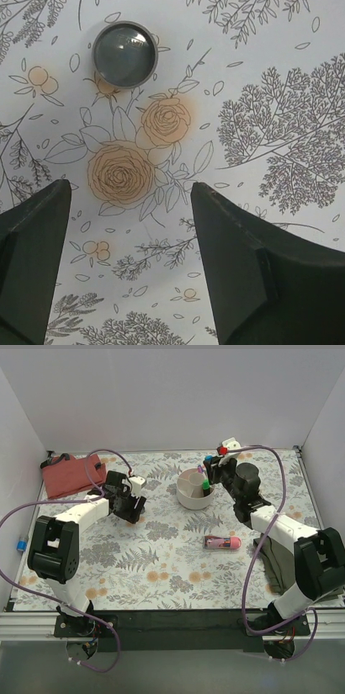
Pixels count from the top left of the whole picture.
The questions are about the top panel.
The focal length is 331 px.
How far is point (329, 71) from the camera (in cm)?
17.8
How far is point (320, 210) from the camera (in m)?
0.199
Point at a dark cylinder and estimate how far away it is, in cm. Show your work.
Position in the image: (123, 53)
Edges: (101, 30), (149, 78)
Size in the image = √((149 − 101)² + (78 − 30)²) = 68 px
True size ≈ 3.2 cm
Depth = focal length × true size ÷ size in the image = 331 × 3.2 ÷ 68 = 15.6 cm
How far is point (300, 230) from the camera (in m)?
0.203
